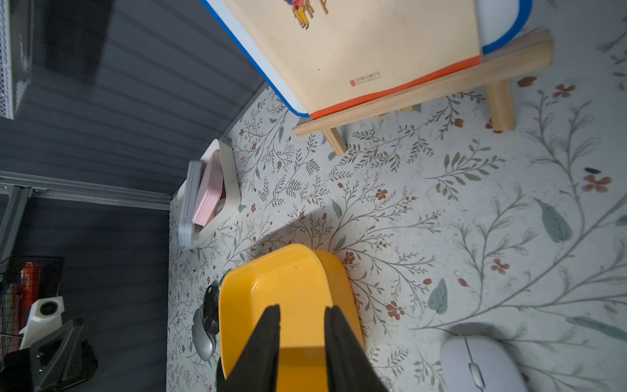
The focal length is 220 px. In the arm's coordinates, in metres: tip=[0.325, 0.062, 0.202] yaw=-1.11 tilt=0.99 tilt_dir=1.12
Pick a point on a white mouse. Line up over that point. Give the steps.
White mouse: at (480, 366)
Where the gripper would land: (430, 280)
Error right in the picture ≈ 0.034 m
Error up in the picture ≈ -0.060 m
Picture right, in the arm's axes = (cos(yaw), sin(yaw)) = (cos(-1.11), sin(-1.11)) = (0.445, -0.896)
Picture up, in the arm's axes = (-sin(yaw), cos(yaw)) = (0.896, 0.445)
Move = error right × picture right + error up × picture up = 0.034 × (0.445, -0.896) + (-0.060) × (0.896, 0.445) = (-0.039, -0.057) m
Goal = tip + move = (0.325, 0.062) + (-0.039, -0.057) = (0.286, 0.005) m
Length of the move = √((-0.039)² + (-0.057)²) = 0.069 m
Lined up to begin with (within 0.02 m)? 0.069 ≥ 0.02, so no
